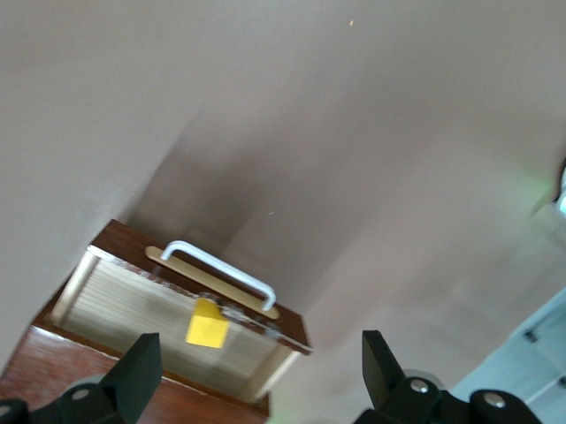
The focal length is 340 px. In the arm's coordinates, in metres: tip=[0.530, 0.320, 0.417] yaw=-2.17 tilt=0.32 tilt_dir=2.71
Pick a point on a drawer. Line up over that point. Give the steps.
Drawer: at (159, 309)
Going straight down, the gripper lands at: (260, 142)
Error right in the image ~ -0.160 m
Error up in the image ~ -0.218 m
Image right, in the arm's axes = (cos(yaw), sin(yaw)) = (cos(-2.17), sin(-2.17)) = (-0.564, -0.826)
Image up, in the arm's axes = (-sin(yaw), cos(yaw)) = (0.826, -0.564)
Move = error right * image right + error up * image up = -0.160 * (-0.564, -0.826) + (-0.218) * (0.826, -0.564) = (-0.090, 0.255) m
Goal = tip + move = (0.530, 0.320) + (-0.090, 0.255) = (0.440, 0.575) m
Length of the move = sqrt((-0.090)**2 + 0.255**2) = 0.270 m
Lined up to begin with (within 0.02 m)? 0.270 >= 0.02, so no
